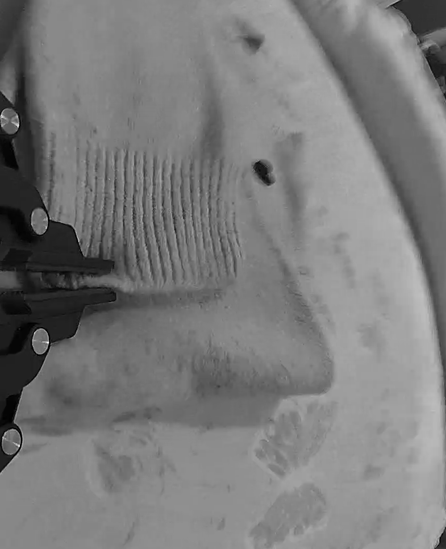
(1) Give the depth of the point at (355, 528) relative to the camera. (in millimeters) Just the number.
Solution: 228
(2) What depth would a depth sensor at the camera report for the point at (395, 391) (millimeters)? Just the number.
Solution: 330
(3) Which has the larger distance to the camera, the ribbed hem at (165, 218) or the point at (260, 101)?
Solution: point at (260, 101)
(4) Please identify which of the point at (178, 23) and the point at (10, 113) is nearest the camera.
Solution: point at (10, 113)
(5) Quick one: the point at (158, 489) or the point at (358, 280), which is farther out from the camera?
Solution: point at (358, 280)
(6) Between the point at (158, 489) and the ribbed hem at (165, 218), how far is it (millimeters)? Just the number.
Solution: 120
